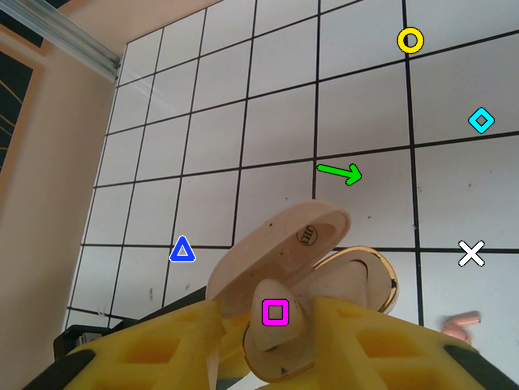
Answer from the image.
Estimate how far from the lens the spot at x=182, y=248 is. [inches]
approximately 16.6 inches

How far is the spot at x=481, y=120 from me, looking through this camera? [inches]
approximately 11.3 inches

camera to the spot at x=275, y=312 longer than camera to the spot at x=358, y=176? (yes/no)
no

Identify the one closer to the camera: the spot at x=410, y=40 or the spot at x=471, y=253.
the spot at x=471, y=253

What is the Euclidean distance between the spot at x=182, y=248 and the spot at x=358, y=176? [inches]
approximately 9.5 inches

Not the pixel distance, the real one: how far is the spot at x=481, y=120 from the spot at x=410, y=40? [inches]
approximately 4.7 inches

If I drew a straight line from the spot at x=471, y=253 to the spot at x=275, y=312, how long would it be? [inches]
approximately 9.6 inches

